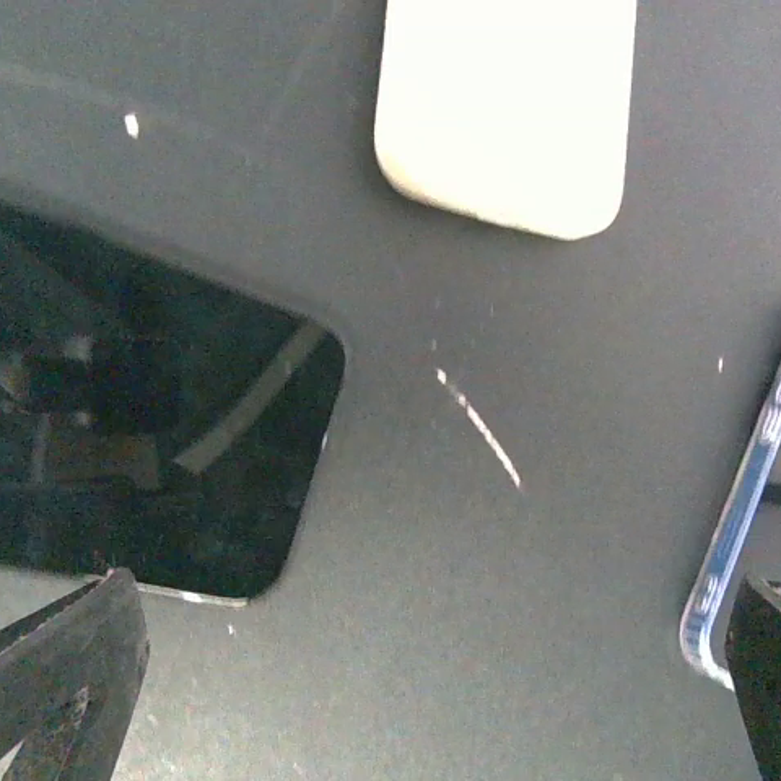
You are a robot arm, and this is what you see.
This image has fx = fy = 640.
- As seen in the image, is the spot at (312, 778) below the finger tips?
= yes
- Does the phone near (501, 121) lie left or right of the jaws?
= right
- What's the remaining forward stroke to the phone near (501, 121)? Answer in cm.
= 11.9
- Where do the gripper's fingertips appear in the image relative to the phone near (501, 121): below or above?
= below
